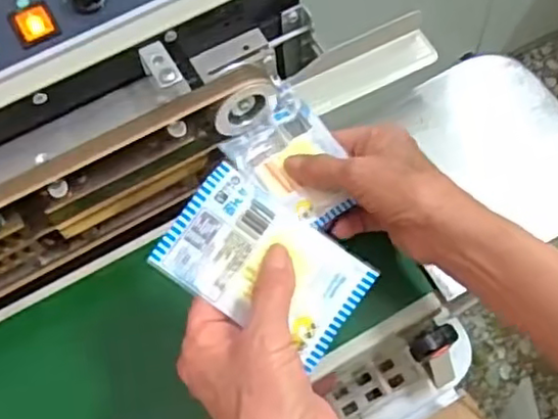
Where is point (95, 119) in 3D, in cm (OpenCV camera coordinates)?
(-11.5, -5.7, 43.4)

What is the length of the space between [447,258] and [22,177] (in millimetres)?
257

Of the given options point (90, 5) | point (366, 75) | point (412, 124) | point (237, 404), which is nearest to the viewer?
point (237, 404)

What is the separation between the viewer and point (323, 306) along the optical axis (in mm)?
362

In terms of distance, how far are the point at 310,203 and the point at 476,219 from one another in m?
0.113

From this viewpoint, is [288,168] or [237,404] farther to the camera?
[288,168]

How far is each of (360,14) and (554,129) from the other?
1.078 feet

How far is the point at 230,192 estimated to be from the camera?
361 millimetres

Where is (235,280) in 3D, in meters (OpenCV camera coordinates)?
(-0.023, 0.037, 0.359)

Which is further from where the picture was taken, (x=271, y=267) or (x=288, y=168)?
(x=288, y=168)

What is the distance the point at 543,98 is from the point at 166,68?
0.938ft

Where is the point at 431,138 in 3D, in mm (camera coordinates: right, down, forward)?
(122, -57, 544)

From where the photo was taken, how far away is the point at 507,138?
524 millimetres

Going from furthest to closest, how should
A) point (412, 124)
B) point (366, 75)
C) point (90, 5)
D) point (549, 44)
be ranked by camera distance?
1. point (549, 44)
2. point (412, 124)
3. point (366, 75)
4. point (90, 5)

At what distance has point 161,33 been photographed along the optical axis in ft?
1.411

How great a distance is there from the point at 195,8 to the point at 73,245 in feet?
0.620

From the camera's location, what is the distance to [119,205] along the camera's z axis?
47.6 cm

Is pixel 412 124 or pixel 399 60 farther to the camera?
pixel 412 124

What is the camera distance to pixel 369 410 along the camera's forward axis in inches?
22.43

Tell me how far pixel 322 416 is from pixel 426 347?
0.666 ft

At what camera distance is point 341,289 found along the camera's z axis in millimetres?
365

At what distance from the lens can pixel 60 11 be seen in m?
0.432

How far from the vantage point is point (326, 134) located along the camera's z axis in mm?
463
